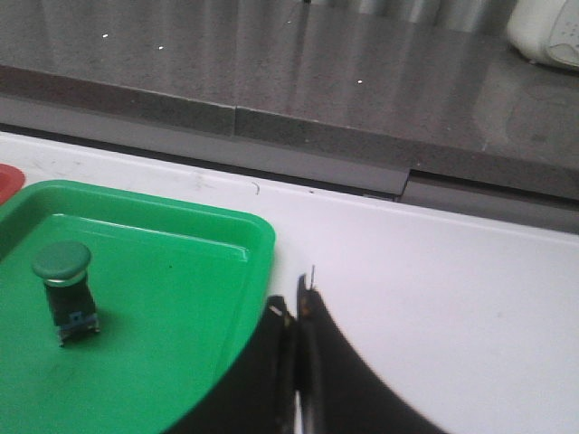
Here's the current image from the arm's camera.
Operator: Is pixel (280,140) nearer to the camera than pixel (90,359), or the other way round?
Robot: pixel (90,359)
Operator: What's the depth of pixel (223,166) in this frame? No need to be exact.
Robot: about 594 millimeters
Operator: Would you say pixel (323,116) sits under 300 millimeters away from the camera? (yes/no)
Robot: no
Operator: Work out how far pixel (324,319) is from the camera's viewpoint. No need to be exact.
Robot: about 97 millimeters
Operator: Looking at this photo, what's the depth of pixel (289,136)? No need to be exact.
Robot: about 537 millimeters
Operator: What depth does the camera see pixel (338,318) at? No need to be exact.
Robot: about 408 millimeters
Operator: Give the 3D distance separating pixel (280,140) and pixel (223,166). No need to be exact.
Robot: about 98 millimeters
